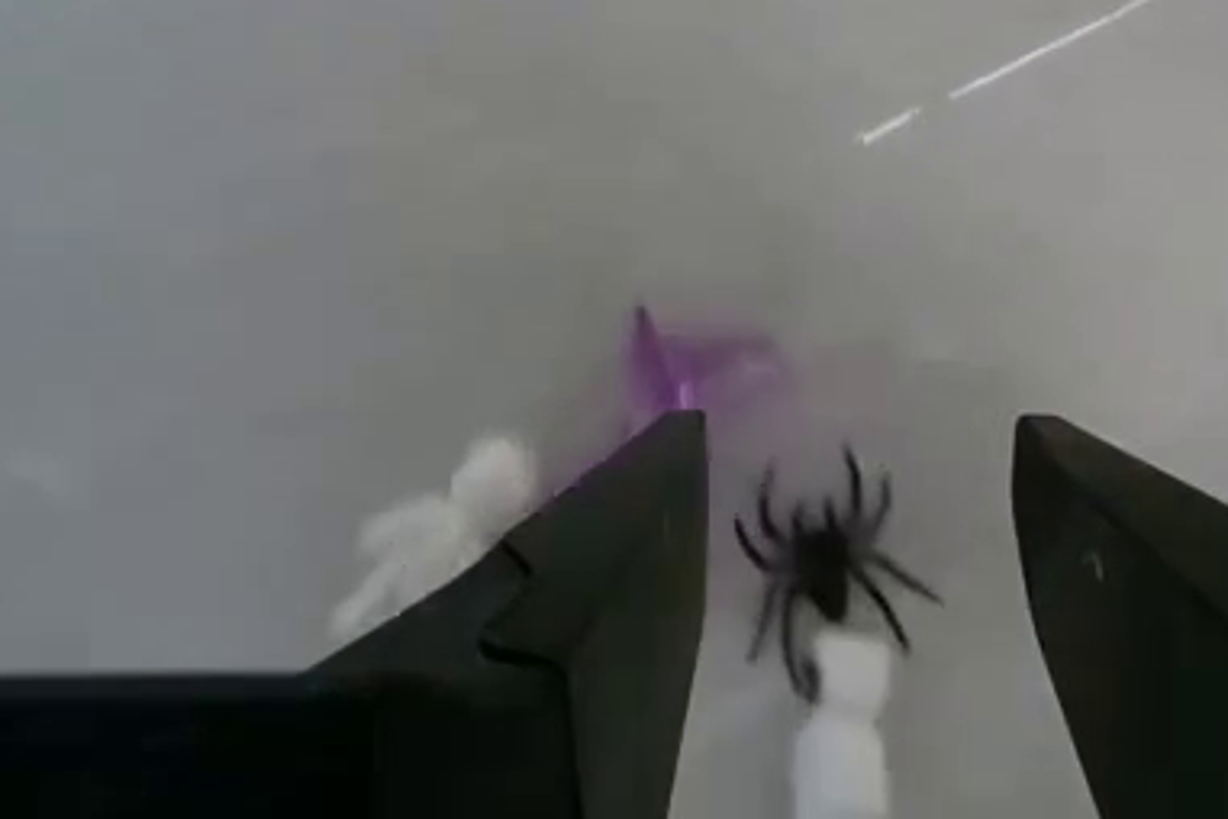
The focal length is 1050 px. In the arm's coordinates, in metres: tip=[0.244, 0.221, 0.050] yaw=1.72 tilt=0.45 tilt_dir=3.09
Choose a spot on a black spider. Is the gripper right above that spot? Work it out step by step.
Black spider: at (826, 559)
Spot straight below the gripper: (803, 432)
Offset right in the picture ≈ 0.004 m
Offset up in the picture ≈ -0.020 m
Picture right, in the arm's axes = (cos(yaw), sin(yaw)) = (cos(1.72), sin(1.72)) = (-0.149, 0.989)
Picture up, in the arm's axes = (-sin(yaw), cos(yaw)) = (-0.989, -0.149)
Move = offset right × picture right + offset up × picture up = 0.004 × (-0.149, 0.989) + (-0.020) × (-0.989, -0.149) = (0.019, 0.007) m
New position = tip + move = (0.244, 0.221) + (0.019, 0.007) = (0.263, 0.228) m
Length of the move = √(0.019² + 0.007²) = 0.02025 m
Lined up (within 0.02 m)? 0.02025 ≥ 0.02, so no
